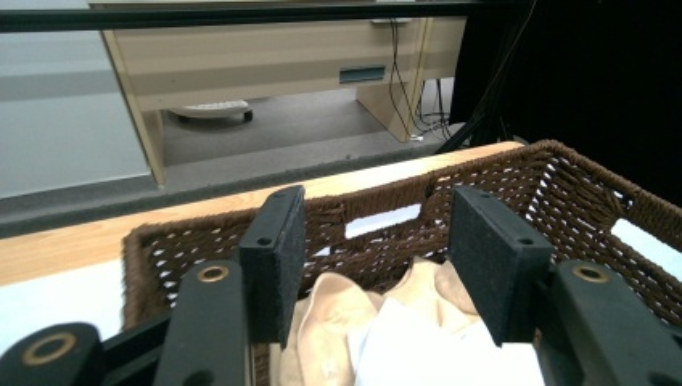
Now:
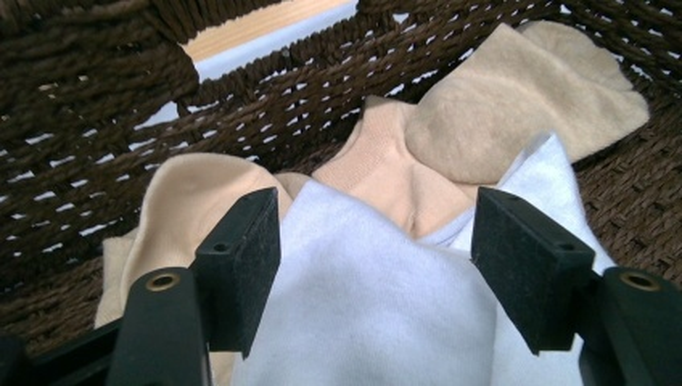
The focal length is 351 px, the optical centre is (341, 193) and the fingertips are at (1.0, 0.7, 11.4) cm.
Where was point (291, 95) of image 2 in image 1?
[380, 251]
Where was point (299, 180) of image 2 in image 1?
[377, 297]
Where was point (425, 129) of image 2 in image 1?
[446, 279]
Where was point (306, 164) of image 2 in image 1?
[376, 289]
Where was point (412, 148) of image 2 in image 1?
[439, 289]
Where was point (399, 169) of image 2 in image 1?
[432, 299]
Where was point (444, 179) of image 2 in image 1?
[456, 308]
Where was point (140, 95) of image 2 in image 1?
[320, 242]
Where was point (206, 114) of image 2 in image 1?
[342, 255]
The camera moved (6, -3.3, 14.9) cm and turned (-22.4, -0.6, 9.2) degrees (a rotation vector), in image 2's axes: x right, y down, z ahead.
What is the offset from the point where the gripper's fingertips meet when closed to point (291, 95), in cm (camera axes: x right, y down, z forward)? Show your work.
Match in image 1: (380, 251)
Lens distortion: small
Without the rotation = (380, 251) rotated by (22.4, 0.6, -9.2) degrees = (382, 105)
Shift in x = 382 − 291 = 91 px
Pixels from centre = 382 − 341 = 41 px
Depth = (focal length × move right − pixels from centre × move ahead) ÷ shift = (351 × 6 − 41 × 14.9) ÷ 91 = (2106 − 610.9) ÷ 91 = 1495.1 ÷ 91 = 16.4 cm
Right of the camera = (x − centre x) × depth ÷ focal length = (291 − 341) × 16.4 ÷ 351 = -2.3 cm
Down from the camera = (y − centre y) × depth ÷ focal length = (95 − 193) × 16.4 ÷ 351 = -4.6 cm
Offset = (right, down, depth) − fingertips = (-2.3, -4.6, 16.4) − (1.0, 0.7, 11.4) = (-3.3, -5.3, 5.0) cm
Between the fingers? no
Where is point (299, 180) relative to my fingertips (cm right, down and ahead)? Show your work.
Match in image 1: (377, 297)
Lens distortion: small
Without the rotation = (377, 297) rotated by (22.4, 0.6, -9.2) degrees = (384, 150)
Shift in x = 384 − 299 = 85 px
Pixels from centre = 384 − 341 = 43 px
Depth = (focal length × move right − pixels from centre × move ahead) ÷ shift = (351 × 6 − 43 × 14.9) ÷ 85 = (2106 − 640.7) ÷ 85 = 1465.3 ÷ 85 = 17.2 cm
Right of the camera = (x − centre x) × depth ÷ focal length = (299 − 341) × 17.2 ÷ 351 = -2.1 cm
Down from the camera = (y − centre y) × depth ÷ focal length = (180 − 193) × 17.2 ÷ 351 = -0.6 cm
Offset = (right, down, depth) − fingertips = (-2.1, -0.6, 17.2) − (1.0, 0.7, 11.4) = (-3.1, -1.3, 5.8) cm
Between the fingers? no
